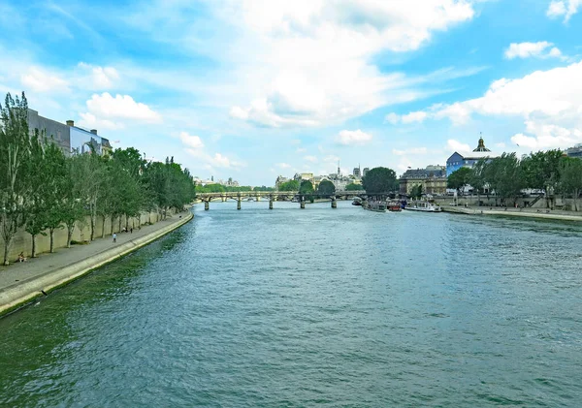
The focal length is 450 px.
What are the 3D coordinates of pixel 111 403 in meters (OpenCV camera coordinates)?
(-5.81, 6.45, 14.66)

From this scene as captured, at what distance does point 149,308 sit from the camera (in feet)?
84.6

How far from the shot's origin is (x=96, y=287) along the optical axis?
31125mm

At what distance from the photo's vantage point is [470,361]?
17.8m

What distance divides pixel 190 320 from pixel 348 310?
27.9 feet

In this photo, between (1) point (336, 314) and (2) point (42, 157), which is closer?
(1) point (336, 314)

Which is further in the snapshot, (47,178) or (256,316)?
(47,178)

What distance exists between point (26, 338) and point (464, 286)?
2586cm

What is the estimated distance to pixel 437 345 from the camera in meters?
19.4

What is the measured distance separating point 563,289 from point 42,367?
97.0ft

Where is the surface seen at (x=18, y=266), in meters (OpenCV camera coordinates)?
(-19.13, 4.43, 31.91)

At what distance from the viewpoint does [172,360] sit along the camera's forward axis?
18203mm

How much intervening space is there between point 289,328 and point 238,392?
6.75m

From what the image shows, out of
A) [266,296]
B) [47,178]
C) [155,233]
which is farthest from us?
[155,233]

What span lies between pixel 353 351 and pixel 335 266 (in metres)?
20.3

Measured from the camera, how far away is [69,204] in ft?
129

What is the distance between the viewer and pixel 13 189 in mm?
31547

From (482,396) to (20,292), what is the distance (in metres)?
24.0

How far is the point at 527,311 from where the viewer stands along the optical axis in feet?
79.9

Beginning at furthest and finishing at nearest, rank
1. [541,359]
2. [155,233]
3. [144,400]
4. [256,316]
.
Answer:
[155,233] → [256,316] → [541,359] → [144,400]

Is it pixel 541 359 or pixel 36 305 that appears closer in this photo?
pixel 541 359

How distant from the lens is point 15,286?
1008 inches

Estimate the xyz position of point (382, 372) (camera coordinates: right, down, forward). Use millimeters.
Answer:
(3399, 6259, 16828)
